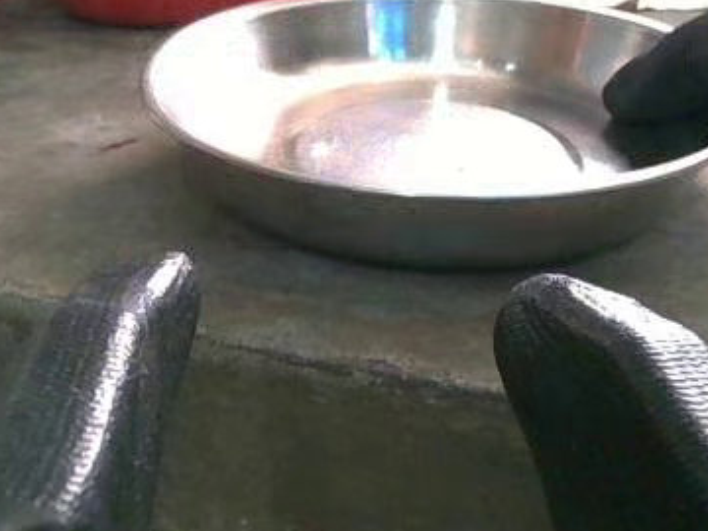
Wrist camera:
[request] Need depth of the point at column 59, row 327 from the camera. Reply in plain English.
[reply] Roughly 75 millimeters from the viewpoint.
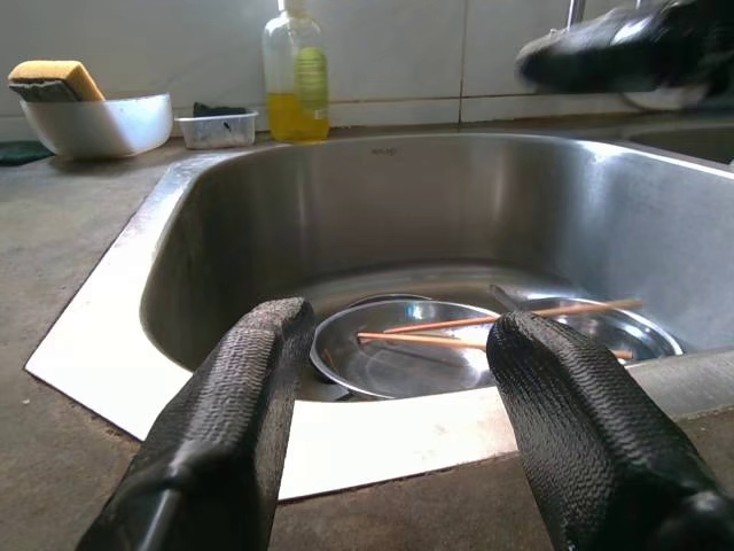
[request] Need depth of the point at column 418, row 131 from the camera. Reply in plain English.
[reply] Roughly 583 millimeters from the viewpoint.
